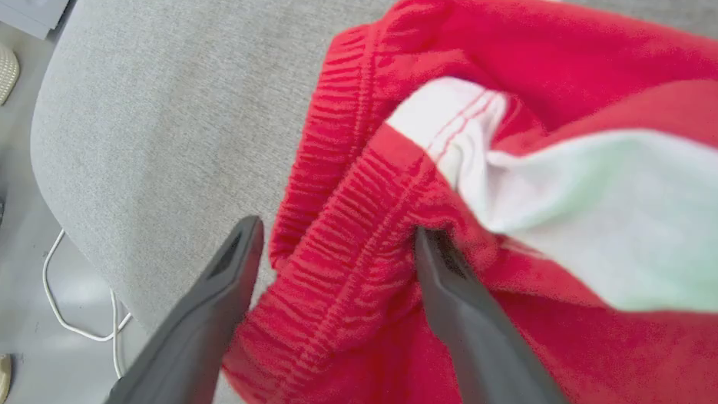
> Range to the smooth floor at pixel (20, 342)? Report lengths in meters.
1.282m
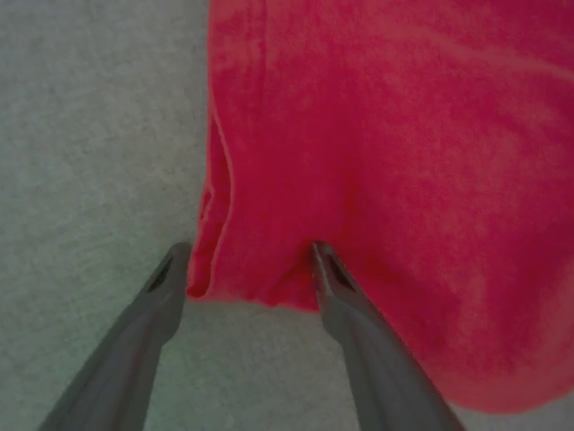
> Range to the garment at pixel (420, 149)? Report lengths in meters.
0.116m
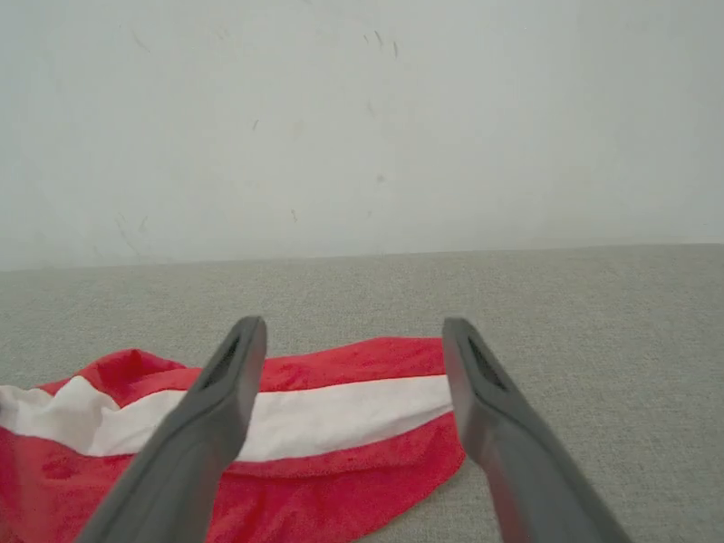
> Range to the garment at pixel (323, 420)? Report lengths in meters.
0.226m
